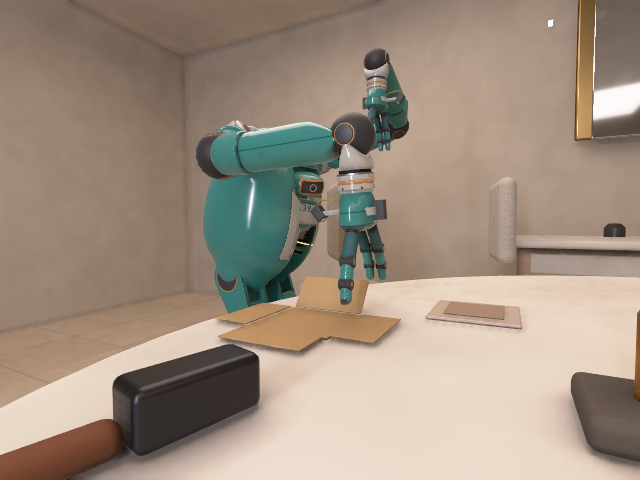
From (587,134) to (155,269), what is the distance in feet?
14.897

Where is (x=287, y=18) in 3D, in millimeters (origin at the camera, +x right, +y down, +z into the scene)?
(-345, -2355, 3986)

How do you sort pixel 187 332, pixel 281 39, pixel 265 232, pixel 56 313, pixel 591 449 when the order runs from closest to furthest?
pixel 591 449, pixel 187 332, pixel 265 232, pixel 56 313, pixel 281 39

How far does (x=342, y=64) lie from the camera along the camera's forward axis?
12.742 ft

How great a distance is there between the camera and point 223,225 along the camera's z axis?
1149 millimetres

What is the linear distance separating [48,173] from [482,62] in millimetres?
4078

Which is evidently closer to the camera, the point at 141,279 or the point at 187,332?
the point at 187,332

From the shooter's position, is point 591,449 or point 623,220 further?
point 623,220

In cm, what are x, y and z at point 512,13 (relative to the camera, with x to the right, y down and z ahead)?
(161.9, -190.5, 315.4)

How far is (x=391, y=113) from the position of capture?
1.258 metres

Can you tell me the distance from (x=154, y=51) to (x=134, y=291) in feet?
9.417

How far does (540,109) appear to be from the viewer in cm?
309.2

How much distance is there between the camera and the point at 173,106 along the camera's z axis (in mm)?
4771

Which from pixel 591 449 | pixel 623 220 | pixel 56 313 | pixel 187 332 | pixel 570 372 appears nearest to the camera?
pixel 591 449

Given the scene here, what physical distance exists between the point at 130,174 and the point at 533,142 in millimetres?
4092

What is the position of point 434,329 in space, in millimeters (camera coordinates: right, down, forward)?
(158, 123, 516)

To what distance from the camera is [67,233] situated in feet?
12.046

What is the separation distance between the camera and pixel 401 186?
143.99 inches

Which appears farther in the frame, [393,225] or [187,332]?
[393,225]

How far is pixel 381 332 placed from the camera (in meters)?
0.485

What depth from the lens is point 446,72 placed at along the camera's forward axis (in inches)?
134.54

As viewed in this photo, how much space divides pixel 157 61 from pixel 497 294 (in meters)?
4.996

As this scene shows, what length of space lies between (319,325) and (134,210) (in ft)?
14.327
